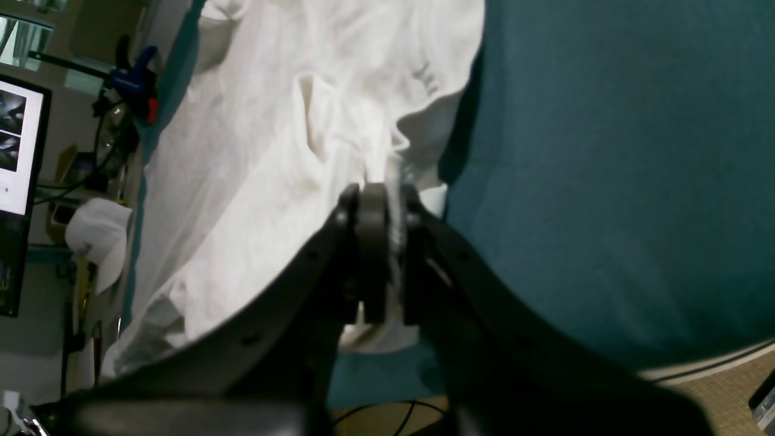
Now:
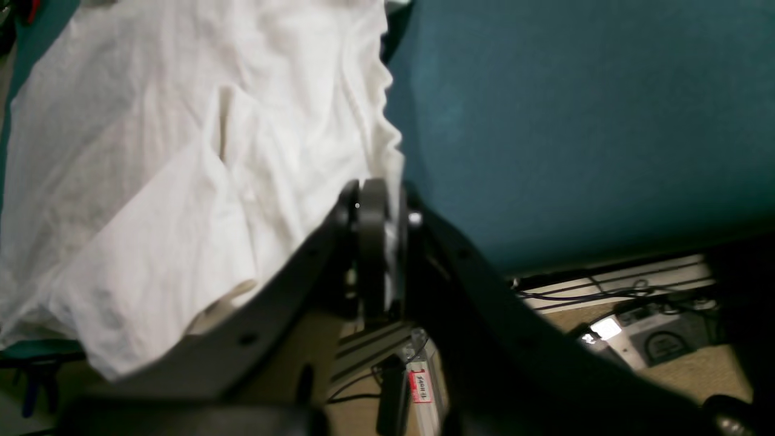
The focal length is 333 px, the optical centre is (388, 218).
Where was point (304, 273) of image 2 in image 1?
on the gripper
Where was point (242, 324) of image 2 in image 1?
on the gripper
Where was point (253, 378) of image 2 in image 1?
on the gripper
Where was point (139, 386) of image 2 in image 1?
on the gripper
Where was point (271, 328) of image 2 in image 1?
on the gripper
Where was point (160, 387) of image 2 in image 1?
on the gripper
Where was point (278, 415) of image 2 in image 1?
on the gripper
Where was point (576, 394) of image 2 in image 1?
on the gripper
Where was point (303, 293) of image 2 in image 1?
on the gripper
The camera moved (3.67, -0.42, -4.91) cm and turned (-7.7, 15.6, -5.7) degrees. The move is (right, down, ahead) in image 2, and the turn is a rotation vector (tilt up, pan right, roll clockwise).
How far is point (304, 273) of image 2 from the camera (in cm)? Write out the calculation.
In image 1: it moves with the camera, so can't triangulate
Depth by eye ≈ 7.6 cm
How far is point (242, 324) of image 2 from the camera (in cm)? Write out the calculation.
In image 1: it moves with the camera, so can't triangulate
Depth by eye ≈ 6.1 cm
